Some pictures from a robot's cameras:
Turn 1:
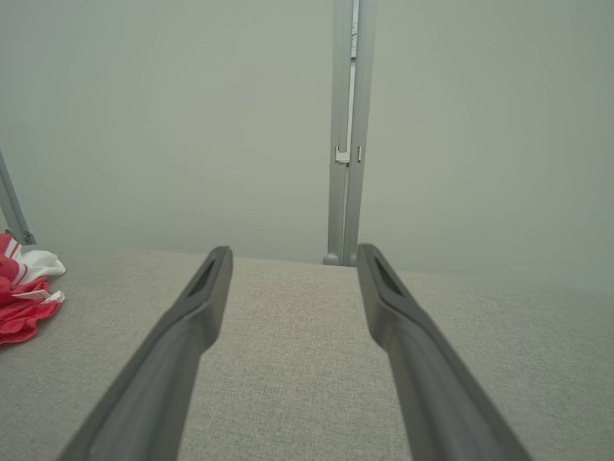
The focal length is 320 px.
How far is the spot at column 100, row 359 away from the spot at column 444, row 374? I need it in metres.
About 0.335 m
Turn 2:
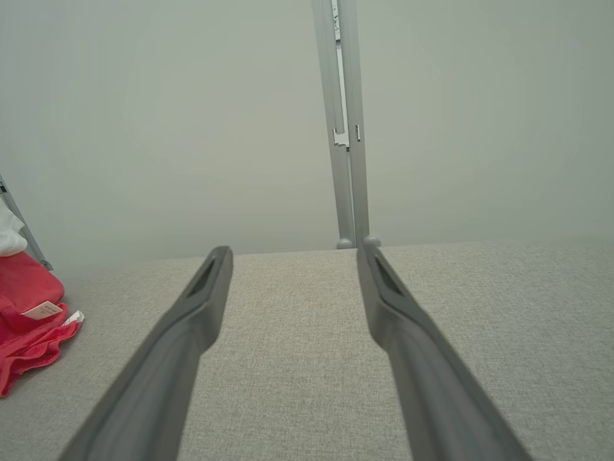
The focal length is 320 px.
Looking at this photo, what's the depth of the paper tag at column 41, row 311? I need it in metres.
About 0.343 m
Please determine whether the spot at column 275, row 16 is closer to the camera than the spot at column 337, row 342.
No
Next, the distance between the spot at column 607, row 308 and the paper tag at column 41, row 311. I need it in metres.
About 0.593 m
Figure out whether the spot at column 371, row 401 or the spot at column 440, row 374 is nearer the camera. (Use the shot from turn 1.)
The spot at column 440, row 374
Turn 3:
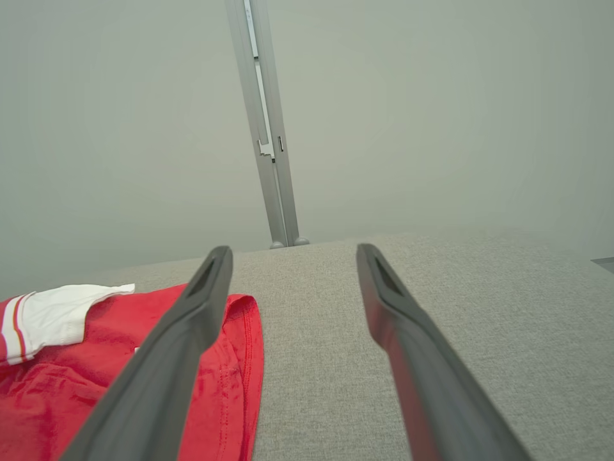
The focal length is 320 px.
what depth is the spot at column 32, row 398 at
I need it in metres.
About 0.233 m
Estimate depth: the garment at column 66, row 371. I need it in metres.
About 0.257 m
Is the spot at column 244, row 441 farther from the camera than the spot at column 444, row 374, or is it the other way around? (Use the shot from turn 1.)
The spot at column 244, row 441
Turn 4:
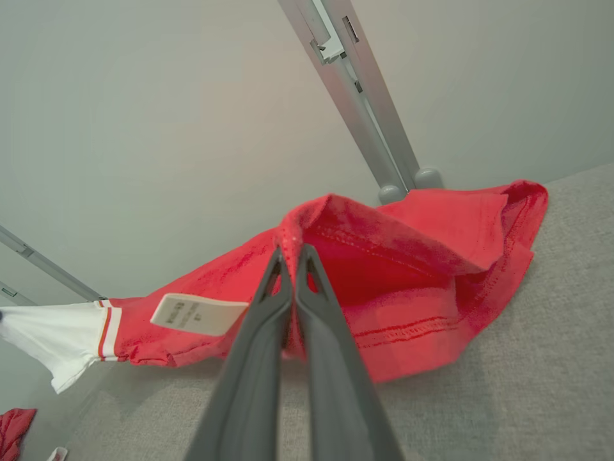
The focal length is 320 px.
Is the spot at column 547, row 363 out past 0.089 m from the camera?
Yes
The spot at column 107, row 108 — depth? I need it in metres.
About 0.538 m
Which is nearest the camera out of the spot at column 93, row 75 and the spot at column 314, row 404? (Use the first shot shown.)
The spot at column 314, row 404
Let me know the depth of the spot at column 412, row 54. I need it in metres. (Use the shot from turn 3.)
About 0.671 m
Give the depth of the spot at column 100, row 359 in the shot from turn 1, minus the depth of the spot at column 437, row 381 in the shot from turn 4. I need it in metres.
0.104 m
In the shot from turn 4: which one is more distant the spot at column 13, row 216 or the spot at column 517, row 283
The spot at column 13, row 216
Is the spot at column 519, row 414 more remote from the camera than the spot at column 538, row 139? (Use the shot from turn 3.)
No
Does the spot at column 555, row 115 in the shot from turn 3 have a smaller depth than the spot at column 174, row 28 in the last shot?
No
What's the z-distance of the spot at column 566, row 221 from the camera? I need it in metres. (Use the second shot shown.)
About 0.703 m
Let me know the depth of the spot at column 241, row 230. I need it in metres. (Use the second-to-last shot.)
About 0.814 m
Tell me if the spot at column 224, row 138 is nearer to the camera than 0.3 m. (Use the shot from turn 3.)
No
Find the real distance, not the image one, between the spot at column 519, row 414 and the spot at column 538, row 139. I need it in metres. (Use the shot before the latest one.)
About 0.730 m
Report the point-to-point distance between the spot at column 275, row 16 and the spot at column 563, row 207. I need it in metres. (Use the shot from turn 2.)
About 0.712 m
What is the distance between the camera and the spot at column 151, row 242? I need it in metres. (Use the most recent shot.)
About 0.763 m
